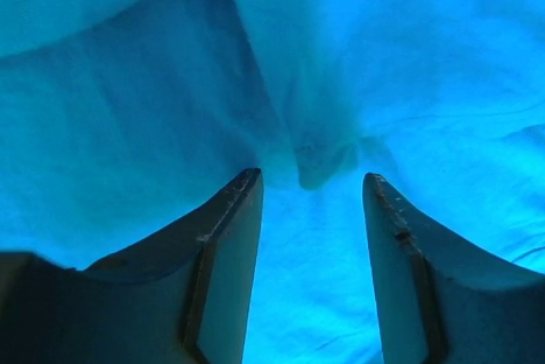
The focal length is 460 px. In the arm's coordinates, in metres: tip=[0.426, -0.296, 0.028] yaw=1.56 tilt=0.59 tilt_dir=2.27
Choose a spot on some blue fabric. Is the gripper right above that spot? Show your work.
Blue fabric: at (393, 7)
Spot straight below the gripper: (303, 169)
Gap right in the image ≈ 0.027 m
Gap up in the image ≈ 0.054 m
Image right, in the arm's axes = (cos(yaw), sin(yaw)) = (cos(1.56), sin(1.56)) = (0.011, 1.000)
Image up, in the arm's axes = (-sin(yaw), cos(yaw)) = (-1.000, 0.011)
Move = gap right · image right + gap up · image up = 0.027 · (0.011, 1.000) + 0.054 · (-1.000, 0.011) = (-0.054, 0.028) m
Target = tip + move = (0.426, -0.296) + (-0.054, 0.028) = (0.372, -0.268) m
Length of the move = √((-0.054)² + 0.028²) = 0.061 m
Lined up (within 0.02 m)? 0.061 ≥ 0.02, so no
